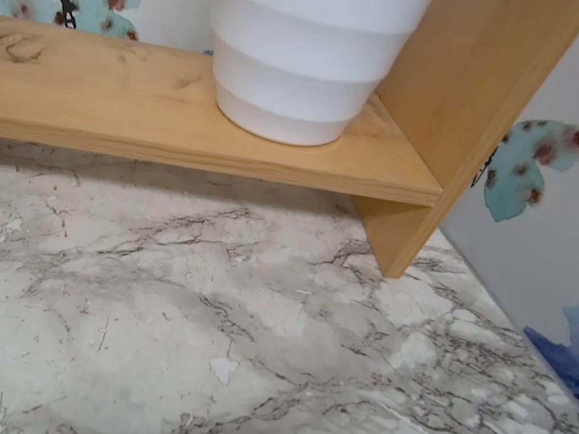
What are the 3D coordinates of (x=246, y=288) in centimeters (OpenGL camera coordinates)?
(-2.9, -4.4, -25.1)

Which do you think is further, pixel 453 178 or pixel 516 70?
pixel 453 178

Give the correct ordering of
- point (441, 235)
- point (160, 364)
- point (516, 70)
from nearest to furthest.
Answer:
point (160, 364) < point (516, 70) < point (441, 235)

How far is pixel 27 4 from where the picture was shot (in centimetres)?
34.0

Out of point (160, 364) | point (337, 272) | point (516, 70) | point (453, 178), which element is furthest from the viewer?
point (337, 272)

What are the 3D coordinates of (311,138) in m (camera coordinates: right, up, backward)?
(0.010, 0.044, -0.248)

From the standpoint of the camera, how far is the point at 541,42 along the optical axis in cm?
22.7

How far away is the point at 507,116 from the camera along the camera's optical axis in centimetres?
24.3

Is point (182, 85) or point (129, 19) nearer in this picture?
point (182, 85)

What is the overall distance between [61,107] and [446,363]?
27.6 centimetres

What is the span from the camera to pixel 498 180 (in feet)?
1.386

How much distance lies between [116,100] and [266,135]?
0.096 metres

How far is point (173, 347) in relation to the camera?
0.200 meters

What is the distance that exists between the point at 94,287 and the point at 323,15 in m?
0.185

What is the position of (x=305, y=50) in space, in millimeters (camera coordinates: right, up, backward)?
(5, 80, -214)

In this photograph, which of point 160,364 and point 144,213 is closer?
point 160,364

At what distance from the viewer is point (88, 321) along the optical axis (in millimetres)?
192

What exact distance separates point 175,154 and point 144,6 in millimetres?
246

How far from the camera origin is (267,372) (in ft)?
0.692

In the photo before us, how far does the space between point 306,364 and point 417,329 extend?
0.295 feet

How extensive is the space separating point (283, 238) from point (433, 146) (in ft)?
0.368

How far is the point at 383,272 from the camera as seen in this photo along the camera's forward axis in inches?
12.05

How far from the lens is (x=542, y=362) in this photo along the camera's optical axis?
295 mm
